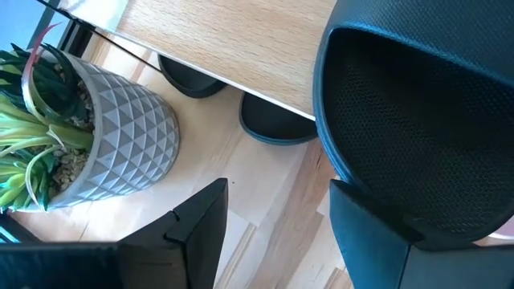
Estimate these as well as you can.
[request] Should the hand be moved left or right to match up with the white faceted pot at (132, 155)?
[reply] left
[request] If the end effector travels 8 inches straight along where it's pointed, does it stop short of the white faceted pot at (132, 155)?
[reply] no
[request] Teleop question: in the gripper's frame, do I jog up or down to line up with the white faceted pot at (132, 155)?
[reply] down
